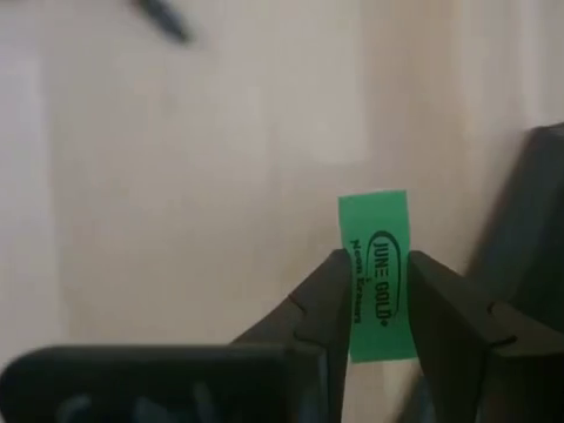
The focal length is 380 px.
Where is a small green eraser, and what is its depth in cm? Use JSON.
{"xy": [375, 273], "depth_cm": 10.2}
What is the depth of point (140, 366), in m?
0.034
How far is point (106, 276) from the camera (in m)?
0.164
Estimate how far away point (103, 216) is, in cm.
16.3
